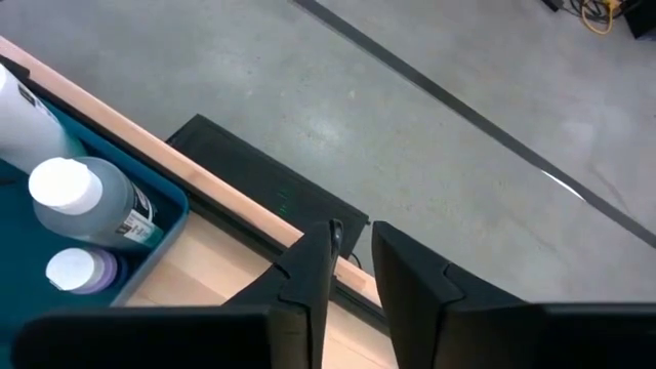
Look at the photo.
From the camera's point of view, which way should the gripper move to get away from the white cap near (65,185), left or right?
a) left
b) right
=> b
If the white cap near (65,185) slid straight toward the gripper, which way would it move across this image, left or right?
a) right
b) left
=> a
